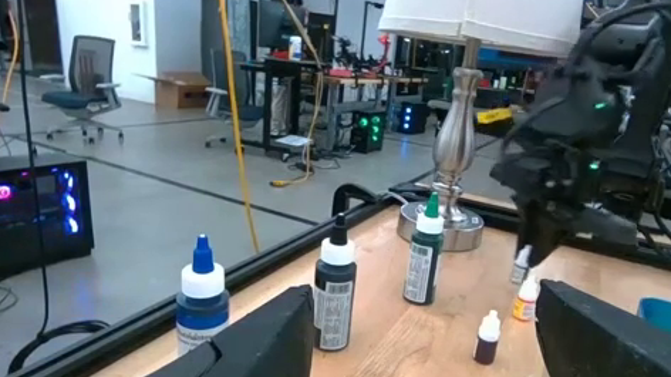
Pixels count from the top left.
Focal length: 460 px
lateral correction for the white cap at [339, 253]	Left.
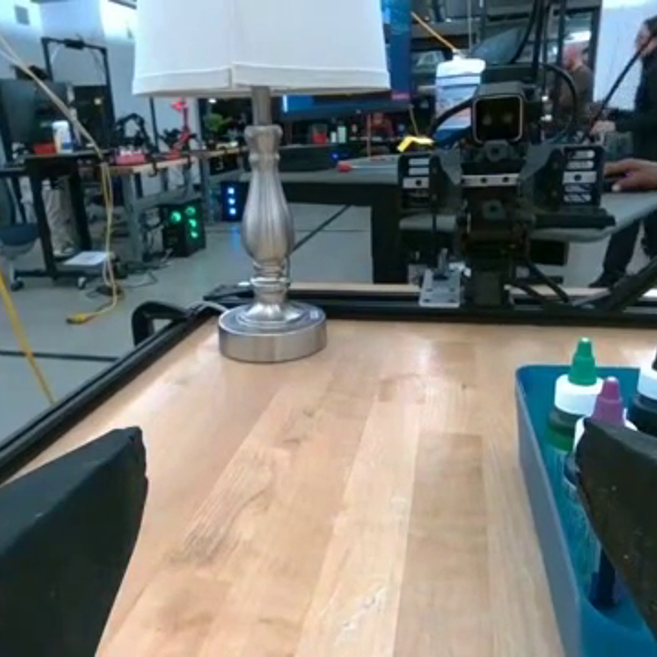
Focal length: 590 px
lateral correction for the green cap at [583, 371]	Right.
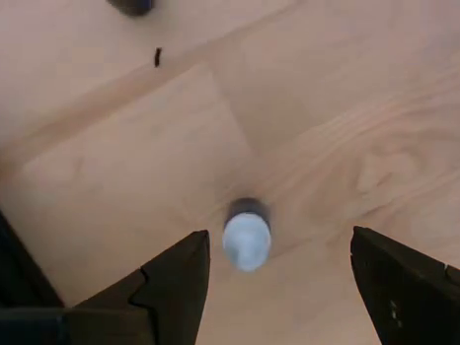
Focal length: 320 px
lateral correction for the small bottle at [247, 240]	Left.
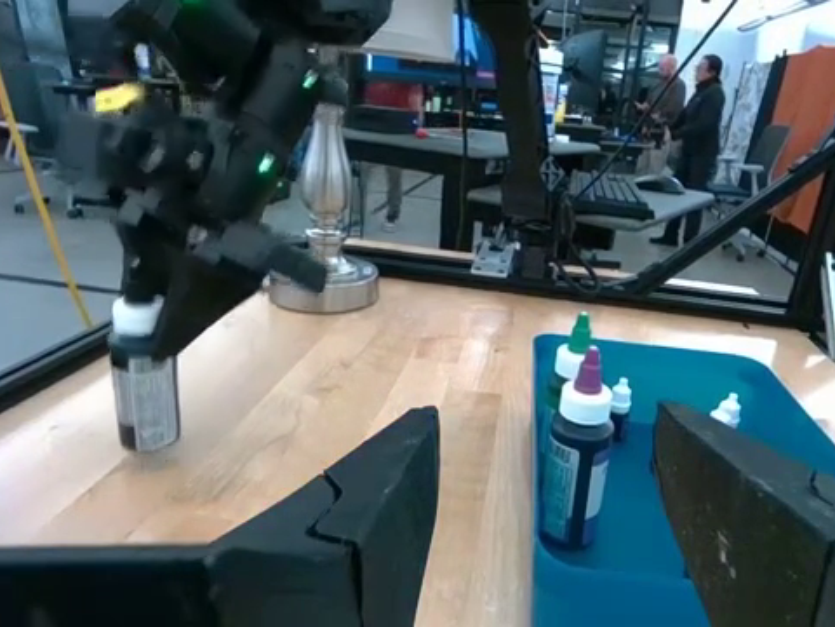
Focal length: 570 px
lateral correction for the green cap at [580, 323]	Right.
